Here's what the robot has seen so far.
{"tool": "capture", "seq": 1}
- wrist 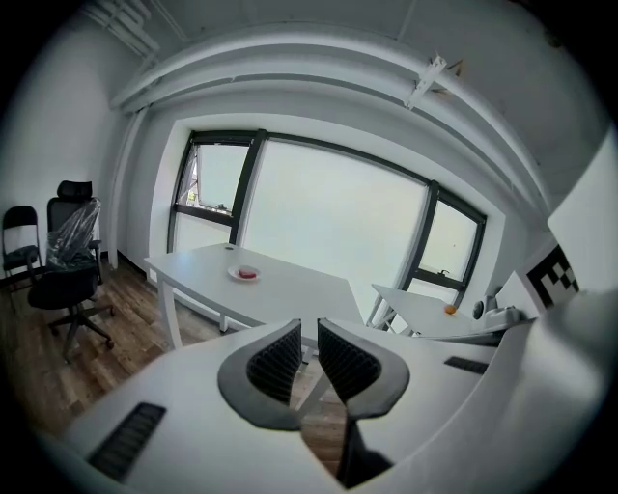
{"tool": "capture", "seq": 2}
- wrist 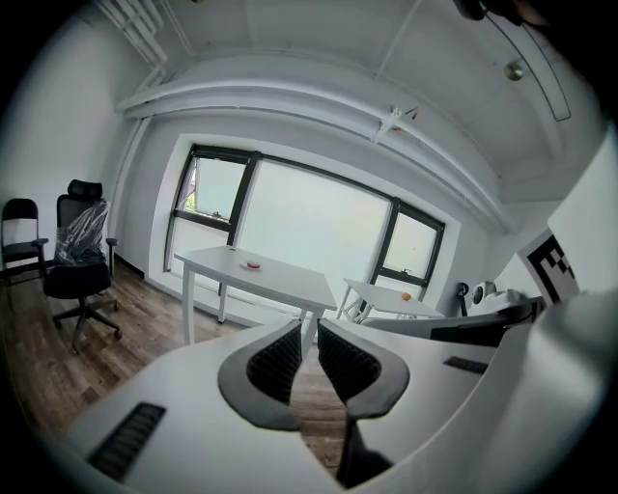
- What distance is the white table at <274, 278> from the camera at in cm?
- 78 cm
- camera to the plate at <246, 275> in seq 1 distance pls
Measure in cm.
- 57 cm
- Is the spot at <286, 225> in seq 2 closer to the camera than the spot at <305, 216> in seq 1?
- no
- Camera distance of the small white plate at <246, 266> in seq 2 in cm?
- 81 cm
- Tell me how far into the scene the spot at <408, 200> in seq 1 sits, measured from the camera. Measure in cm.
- 115 cm
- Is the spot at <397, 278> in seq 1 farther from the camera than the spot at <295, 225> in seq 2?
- no
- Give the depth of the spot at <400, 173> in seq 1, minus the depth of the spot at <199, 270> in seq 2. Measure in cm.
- 46 cm
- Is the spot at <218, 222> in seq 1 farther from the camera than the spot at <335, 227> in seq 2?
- no
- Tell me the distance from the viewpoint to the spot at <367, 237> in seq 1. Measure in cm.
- 123 cm
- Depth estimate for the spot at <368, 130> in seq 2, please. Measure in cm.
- 91 cm
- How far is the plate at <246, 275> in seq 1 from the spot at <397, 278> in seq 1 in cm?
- 132 cm
